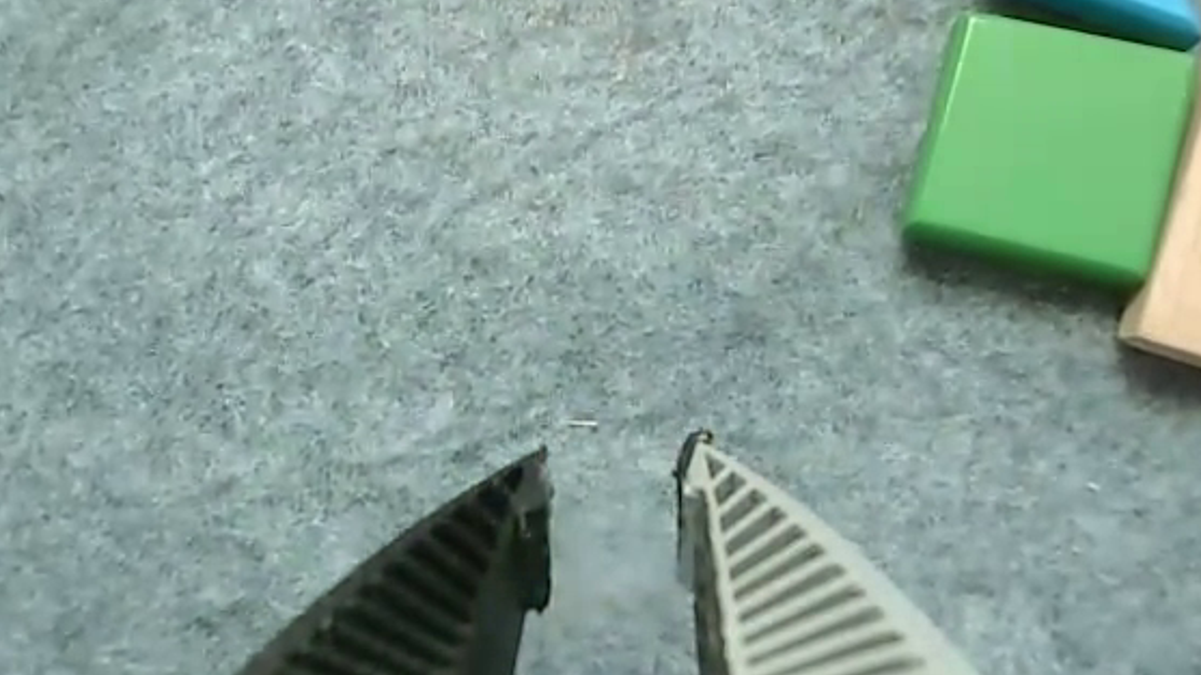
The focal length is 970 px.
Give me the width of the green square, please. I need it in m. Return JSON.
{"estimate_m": 0.035}

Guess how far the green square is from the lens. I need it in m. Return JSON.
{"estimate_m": 0.144}

